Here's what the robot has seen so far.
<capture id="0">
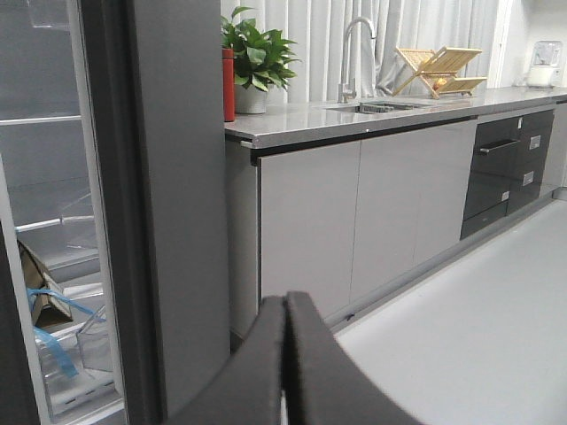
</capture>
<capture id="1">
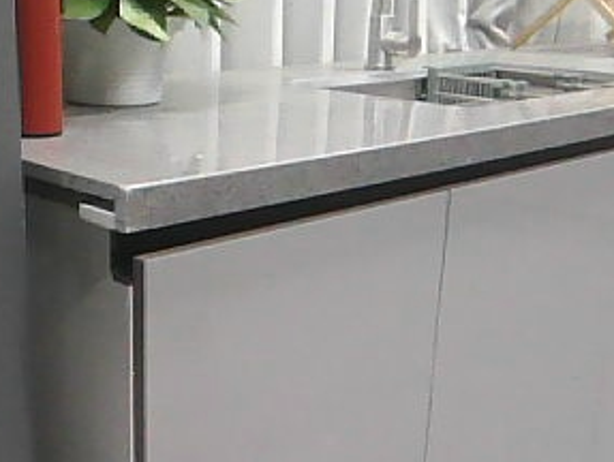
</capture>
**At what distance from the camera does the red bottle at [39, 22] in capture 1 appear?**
104 centimeters

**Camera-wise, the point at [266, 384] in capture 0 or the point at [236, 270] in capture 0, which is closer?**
The point at [266, 384] in capture 0

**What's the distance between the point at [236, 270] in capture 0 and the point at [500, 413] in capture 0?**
100 centimeters

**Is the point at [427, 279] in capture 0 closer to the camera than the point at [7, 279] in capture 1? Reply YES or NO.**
NO

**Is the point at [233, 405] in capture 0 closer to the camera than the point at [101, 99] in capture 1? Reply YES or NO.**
YES

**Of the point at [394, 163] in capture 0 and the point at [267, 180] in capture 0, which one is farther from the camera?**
The point at [394, 163] in capture 0

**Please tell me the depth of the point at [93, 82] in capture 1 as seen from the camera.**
127 centimeters

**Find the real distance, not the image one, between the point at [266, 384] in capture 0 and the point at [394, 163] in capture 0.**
171 centimeters

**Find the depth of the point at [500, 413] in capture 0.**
145 centimeters

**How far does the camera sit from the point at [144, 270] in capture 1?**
94 centimeters

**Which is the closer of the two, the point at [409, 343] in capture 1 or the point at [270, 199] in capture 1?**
The point at [270, 199] in capture 1

